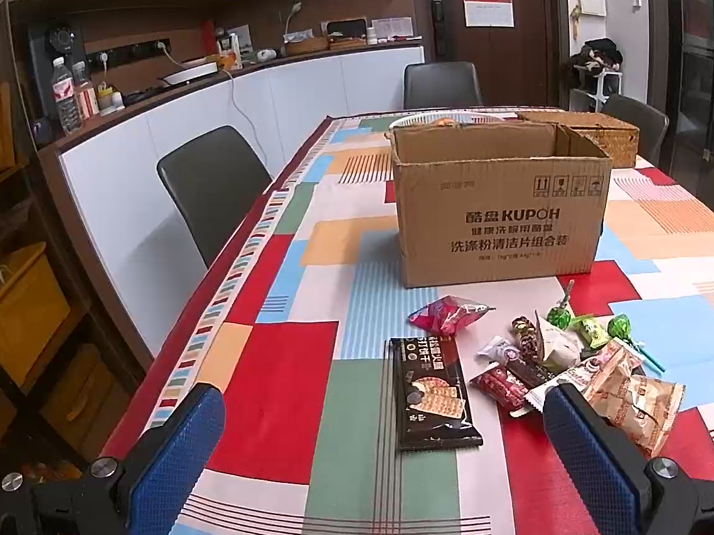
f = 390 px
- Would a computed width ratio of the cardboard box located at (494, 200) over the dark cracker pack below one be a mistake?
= yes
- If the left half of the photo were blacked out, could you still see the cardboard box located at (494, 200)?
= yes
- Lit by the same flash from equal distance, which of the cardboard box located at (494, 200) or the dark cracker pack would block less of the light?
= the dark cracker pack
